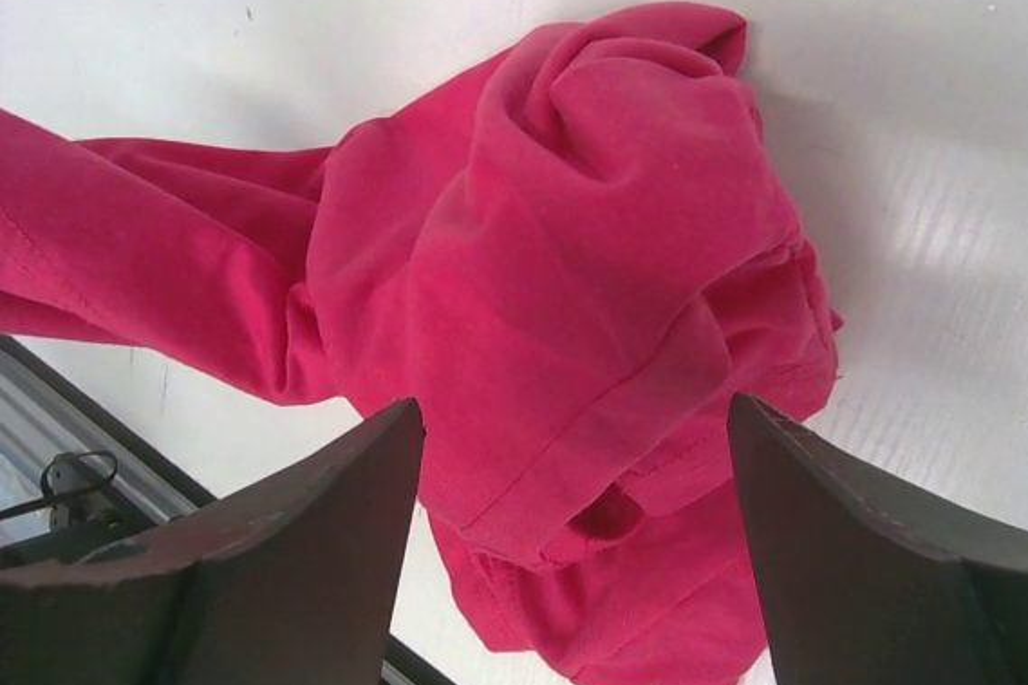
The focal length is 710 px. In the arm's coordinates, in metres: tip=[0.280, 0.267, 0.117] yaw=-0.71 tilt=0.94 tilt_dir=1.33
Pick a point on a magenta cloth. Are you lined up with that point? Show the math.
Magenta cloth: pixel (560, 253)
Spot straight below the gripper: (613, 402)
Gap right in the picture ≈ -0.005 m
Gap up in the picture ≈ 0.034 m
Picture right, in the arm's axes = (cos(yaw), sin(yaw)) = (cos(-0.71), sin(-0.71)) = (0.758, -0.652)
Picture up, in the arm's axes = (-sin(yaw), cos(yaw)) = (0.652, 0.758)
Move = gap right * picture right + gap up * picture up = -0.005 * (0.758, -0.652) + 0.034 * (0.652, 0.758) = (0.018, 0.029) m
Goal = tip + move = (0.280, 0.267) + (0.018, 0.029) = (0.298, 0.296) m
Distance to move = sqrt(0.018^2 + 0.029^2) = 0.034 m
Lined up (within 0.02 m)? 0.034 >= 0.02, so no
